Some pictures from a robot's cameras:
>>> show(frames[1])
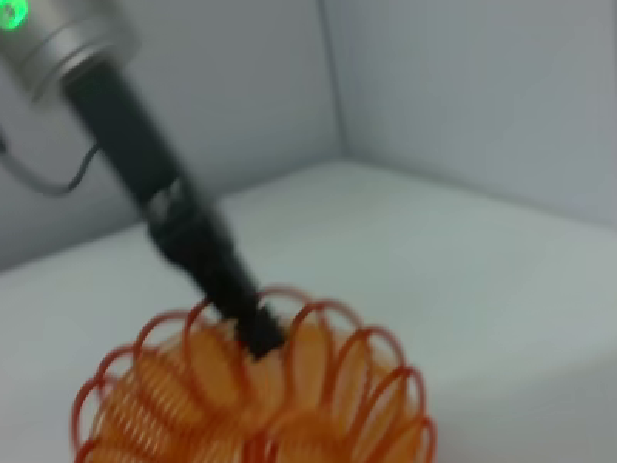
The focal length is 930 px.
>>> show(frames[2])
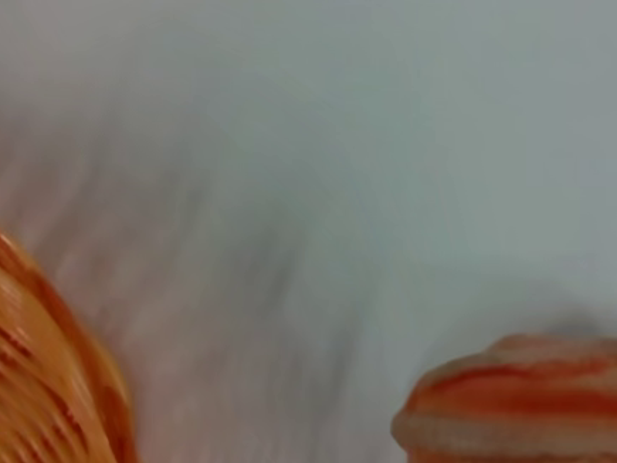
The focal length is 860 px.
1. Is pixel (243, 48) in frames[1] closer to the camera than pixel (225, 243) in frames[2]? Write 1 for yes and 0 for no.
0
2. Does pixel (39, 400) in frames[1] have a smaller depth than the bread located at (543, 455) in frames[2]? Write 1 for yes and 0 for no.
0
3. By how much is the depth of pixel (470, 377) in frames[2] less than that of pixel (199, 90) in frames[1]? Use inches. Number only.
27.4
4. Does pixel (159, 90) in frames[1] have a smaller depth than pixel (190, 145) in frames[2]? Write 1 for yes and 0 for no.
0
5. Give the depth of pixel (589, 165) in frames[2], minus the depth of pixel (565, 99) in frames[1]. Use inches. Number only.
-17.3
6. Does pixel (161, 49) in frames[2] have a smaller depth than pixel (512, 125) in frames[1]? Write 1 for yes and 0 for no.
1
